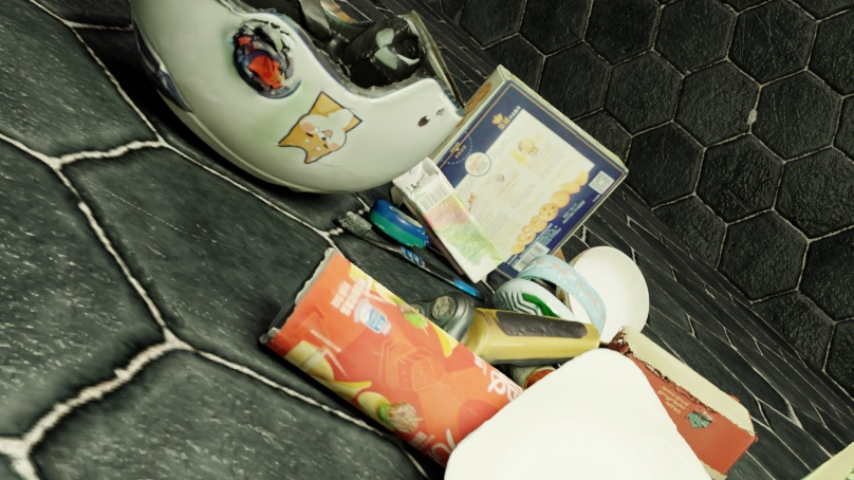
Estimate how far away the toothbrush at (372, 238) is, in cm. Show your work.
Edges: (338, 217), (479, 290)
True span across the line of sight ≈ 14.4 cm
Span in the image = sqrt((479 - 338)^2 + (290 - 217)^2) = 159 px
Focal length ≈ 970 px
Depth = focal length * true span / span in the image = 970 * 14.4 / 159 = 87.8 cm
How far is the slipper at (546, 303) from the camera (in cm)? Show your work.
Edges: (496, 290), (604, 326)
True span across the line of sight ≈ 10.7 cm
Span in the image = sqrt((604 - 496)^2 + (326 - 290)^2) = 114 px
Depth = focal length * true span / span in the image = 970 * 10.7 / 114 = 91.0 cm
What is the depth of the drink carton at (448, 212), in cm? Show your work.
Edges: (407, 171), (489, 273)
True span across the line of sight ≈ 12.6 cm
Span in the image = sqrt((489 - 407)^2 + (273 - 171)^2) = 131 px
Depth = focal length * true span / span in the image = 970 * 12.6 / 131 = 93.3 cm
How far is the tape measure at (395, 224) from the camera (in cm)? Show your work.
Edges: (371, 207), (427, 245)
True span across the line of sight ≈ 6.3 cm
Span in the image = sqrt((427 - 371)^2 + (245 - 207)^2) = 68 px
Depth = focal length * true span / span in the image = 970 * 6.3 / 68 = 89.9 cm
